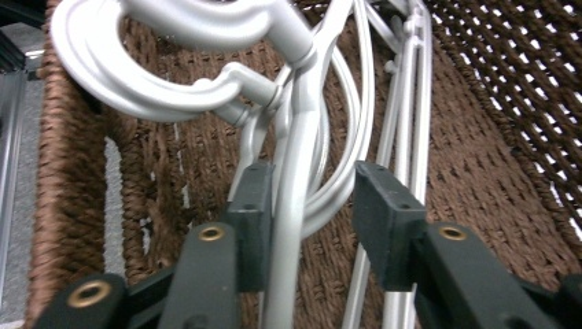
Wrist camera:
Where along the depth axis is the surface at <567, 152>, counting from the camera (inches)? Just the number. 7.6
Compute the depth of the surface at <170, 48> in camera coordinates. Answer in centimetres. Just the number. 25.0
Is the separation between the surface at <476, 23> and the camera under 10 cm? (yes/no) No
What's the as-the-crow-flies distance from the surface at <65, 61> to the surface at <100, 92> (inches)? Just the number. 0.6
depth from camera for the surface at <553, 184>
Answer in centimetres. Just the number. 20.5
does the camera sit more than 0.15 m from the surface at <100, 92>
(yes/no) No
